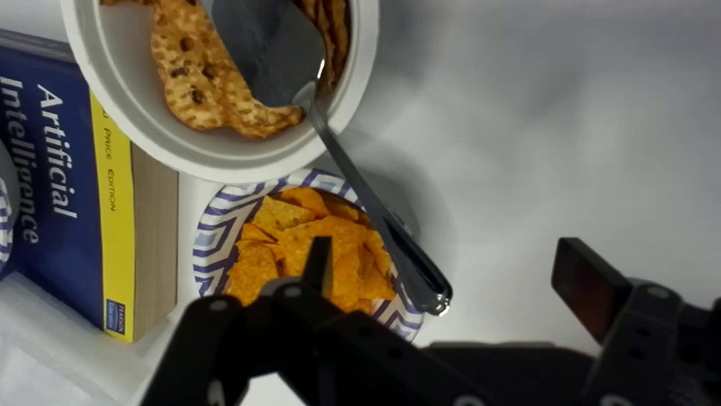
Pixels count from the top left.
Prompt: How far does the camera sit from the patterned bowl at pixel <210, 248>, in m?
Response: Roughly 0.262 meters.

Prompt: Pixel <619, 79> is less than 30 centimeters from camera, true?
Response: Yes.

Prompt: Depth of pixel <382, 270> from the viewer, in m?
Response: Roughly 0.268 meters.

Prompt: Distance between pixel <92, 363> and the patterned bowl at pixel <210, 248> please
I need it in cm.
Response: Roughly 11.3 centimeters.

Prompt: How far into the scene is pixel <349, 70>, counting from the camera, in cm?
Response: Roughly 19.0 centimeters.

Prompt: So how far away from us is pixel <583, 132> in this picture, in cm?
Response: Roughly 22.6 centimeters.

